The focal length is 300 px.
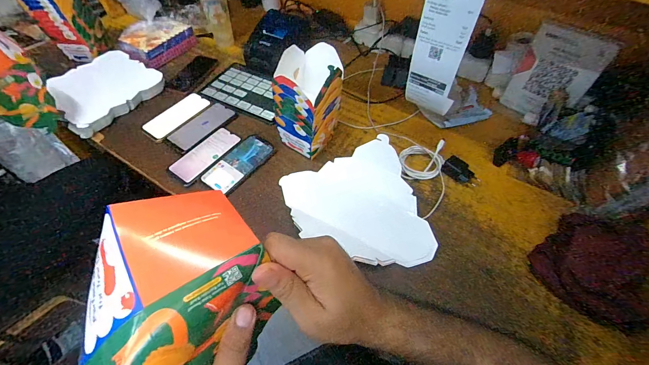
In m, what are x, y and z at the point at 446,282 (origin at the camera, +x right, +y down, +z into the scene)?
(0.211, 0.172, 0.516)

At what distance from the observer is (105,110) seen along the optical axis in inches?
28.44

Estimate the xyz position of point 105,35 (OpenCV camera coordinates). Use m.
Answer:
(-0.658, -0.442, 0.899)

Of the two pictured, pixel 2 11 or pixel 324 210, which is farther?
pixel 2 11

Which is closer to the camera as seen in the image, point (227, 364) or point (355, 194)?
point (227, 364)

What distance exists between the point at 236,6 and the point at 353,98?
63.1cm

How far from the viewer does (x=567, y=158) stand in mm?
617

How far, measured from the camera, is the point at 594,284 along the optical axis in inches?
18.47

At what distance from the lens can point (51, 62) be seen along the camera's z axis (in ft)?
3.208

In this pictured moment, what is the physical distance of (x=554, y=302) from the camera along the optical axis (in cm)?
48.2

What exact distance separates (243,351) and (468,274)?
0.424 metres

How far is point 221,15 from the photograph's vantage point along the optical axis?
85.7 centimetres

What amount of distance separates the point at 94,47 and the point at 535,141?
46.15 inches

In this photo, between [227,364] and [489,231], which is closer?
[227,364]

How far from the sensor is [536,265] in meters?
0.527

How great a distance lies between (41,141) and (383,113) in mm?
1482

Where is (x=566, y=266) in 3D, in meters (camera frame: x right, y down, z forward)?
(0.402, 0.139, 0.498)

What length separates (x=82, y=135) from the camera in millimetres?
706

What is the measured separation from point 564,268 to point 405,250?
0.260 m

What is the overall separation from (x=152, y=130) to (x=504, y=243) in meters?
0.798

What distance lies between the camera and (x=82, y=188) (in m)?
0.745

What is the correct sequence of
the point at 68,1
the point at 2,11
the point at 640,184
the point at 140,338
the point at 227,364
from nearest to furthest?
the point at 140,338 → the point at 227,364 → the point at 640,184 → the point at 68,1 → the point at 2,11

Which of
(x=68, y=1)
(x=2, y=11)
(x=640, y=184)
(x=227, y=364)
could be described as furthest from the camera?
(x=2, y=11)
